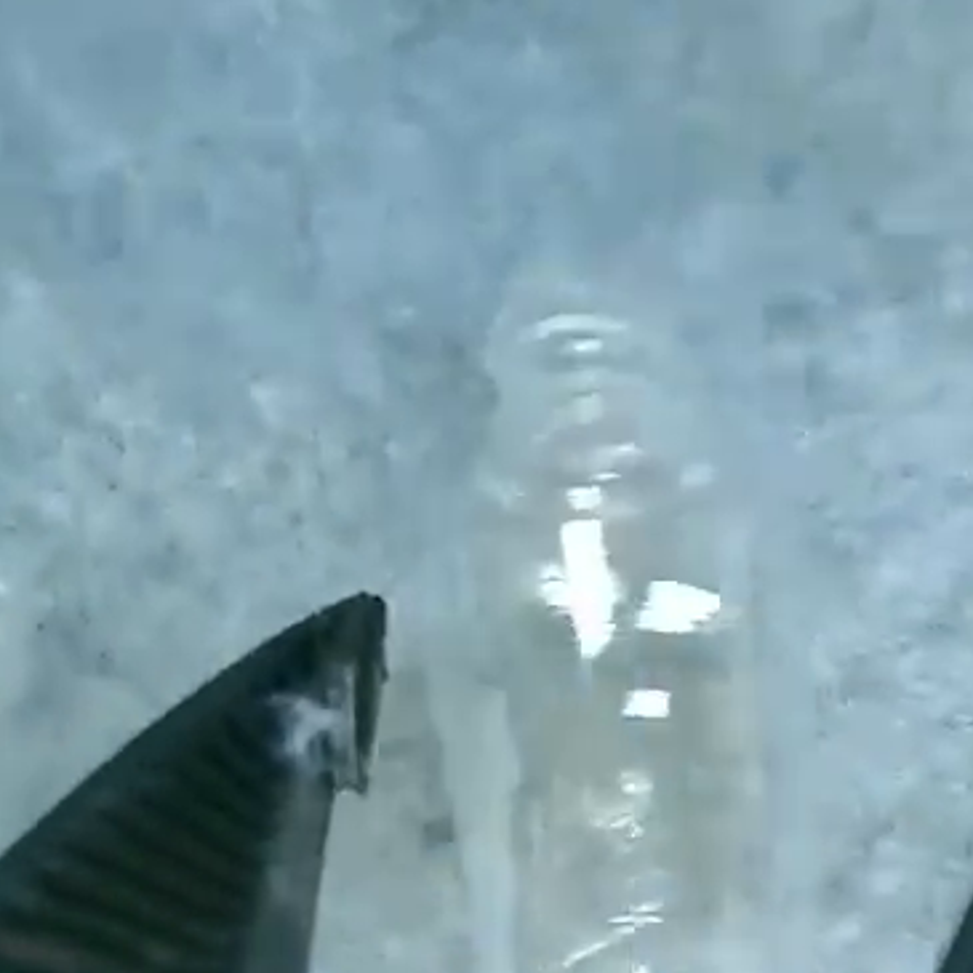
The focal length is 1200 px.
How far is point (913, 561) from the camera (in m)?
0.15
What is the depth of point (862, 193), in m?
0.13
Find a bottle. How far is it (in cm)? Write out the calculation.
Location: (619, 649)
Opposite edges: (489, 663), (750, 669)
Apparent size = √((750 − 489)² + (669 − 663)²) = 261 px
True size ≈ 3.4 cm
Distance = focal length × true size ÷ apparent size = 1200 × 3.4 ÷ 261 = 15.6 cm
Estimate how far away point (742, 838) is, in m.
0.17
